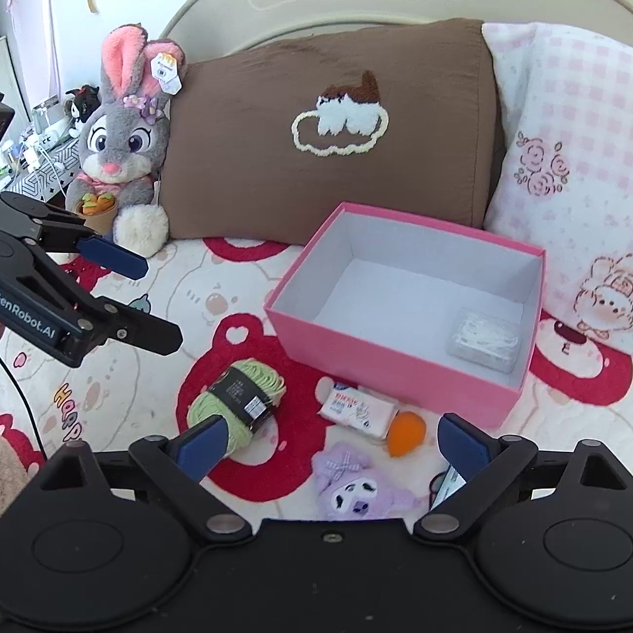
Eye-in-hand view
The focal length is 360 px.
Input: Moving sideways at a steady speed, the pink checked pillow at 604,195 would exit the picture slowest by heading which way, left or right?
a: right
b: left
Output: b
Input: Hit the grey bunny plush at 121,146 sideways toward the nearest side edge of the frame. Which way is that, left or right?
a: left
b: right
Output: a
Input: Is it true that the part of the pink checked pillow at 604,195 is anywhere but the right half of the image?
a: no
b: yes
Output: a
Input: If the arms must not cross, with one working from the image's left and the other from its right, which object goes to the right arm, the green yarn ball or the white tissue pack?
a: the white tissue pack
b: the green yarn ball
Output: a
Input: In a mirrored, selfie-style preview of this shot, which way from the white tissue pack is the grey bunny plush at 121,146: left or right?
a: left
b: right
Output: b
